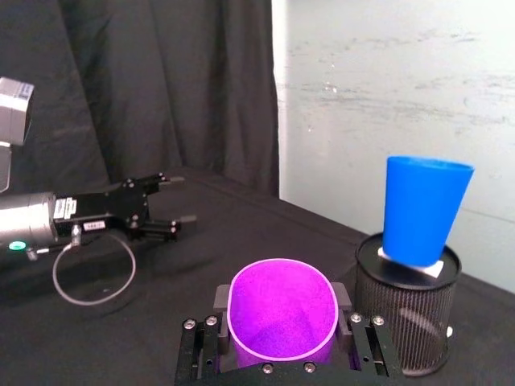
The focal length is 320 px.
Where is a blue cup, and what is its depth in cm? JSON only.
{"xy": [426, 188], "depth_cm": 22.9}
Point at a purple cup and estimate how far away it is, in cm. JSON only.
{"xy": [283, 305], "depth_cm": 16.9}
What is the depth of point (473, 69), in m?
0.572
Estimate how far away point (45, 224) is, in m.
0.327
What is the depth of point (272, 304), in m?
0.169
